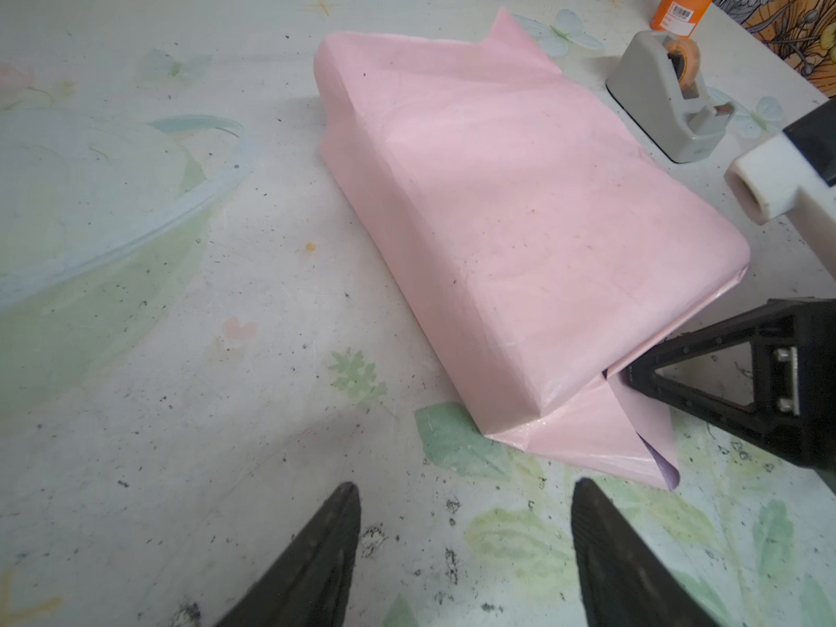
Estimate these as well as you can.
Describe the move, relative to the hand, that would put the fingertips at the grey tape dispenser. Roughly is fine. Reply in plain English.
18cm right, 10cm up and 29cm forward to reach the grey tape dispenser.
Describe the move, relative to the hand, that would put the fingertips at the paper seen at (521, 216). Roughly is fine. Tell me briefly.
2cm right, 5cm up and 9cm forward to reach the paper.
